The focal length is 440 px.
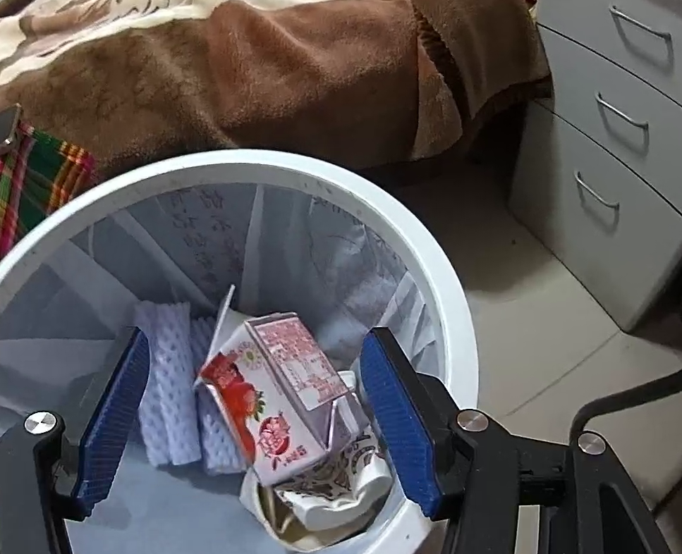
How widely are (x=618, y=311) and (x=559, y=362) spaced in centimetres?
15.6

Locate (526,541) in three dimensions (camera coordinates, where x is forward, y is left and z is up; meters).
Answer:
(0.481, -0.275, -0.365)

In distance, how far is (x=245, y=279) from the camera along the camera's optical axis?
0.283 m

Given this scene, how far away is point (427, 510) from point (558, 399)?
67.2 cm

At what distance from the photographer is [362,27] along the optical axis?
0.525 metres

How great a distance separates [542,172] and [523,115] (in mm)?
105

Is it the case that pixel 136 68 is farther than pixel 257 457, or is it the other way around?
pixel 136 68

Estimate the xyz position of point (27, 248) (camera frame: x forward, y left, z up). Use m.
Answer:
(0.192, 0.169, 0.012)

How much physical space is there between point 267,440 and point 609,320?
2.424 ft

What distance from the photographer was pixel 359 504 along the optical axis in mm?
184

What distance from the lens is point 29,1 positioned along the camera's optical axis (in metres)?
0.947

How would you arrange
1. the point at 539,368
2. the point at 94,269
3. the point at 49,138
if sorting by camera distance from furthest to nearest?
the point at 539,368, the point at 49,138, the point at 94,269

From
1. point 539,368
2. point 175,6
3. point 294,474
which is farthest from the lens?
point 539,368

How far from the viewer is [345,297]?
0.241 metres

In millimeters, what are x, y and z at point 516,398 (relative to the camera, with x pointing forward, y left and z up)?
(637, -286, -195)

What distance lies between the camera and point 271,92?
505mm

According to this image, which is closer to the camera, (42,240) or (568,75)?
(42,240)

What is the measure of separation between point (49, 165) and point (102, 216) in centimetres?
19.1

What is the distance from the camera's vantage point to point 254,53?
498mm

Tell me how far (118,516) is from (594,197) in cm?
74.4

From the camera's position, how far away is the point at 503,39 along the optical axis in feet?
1.786

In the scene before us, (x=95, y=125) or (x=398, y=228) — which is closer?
(x=398, y=228)

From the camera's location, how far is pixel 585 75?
0.531 m
